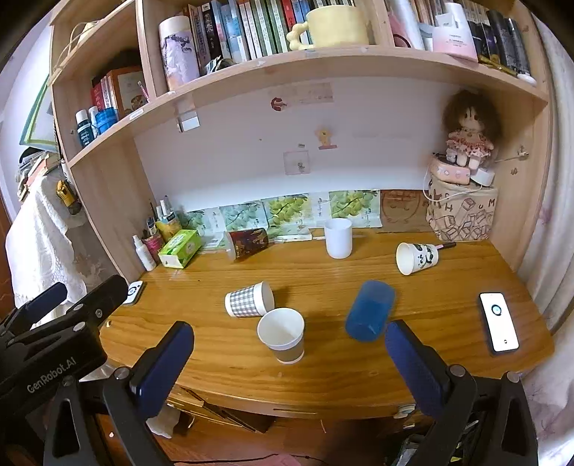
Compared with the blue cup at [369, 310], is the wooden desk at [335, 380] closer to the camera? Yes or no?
yes
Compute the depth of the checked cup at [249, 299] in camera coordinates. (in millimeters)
The camera is 420 millimeters from the checked cup at [249, 299].
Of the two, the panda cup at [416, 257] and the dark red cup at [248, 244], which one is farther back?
The dark red cup is deeper.
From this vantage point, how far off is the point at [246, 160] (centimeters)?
I'd say 66 centimeters.
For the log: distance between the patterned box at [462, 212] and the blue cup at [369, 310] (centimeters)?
Estimated: 40 centimeters.
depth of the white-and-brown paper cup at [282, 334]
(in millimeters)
Roughly 336 millimeters from the viewpoint.
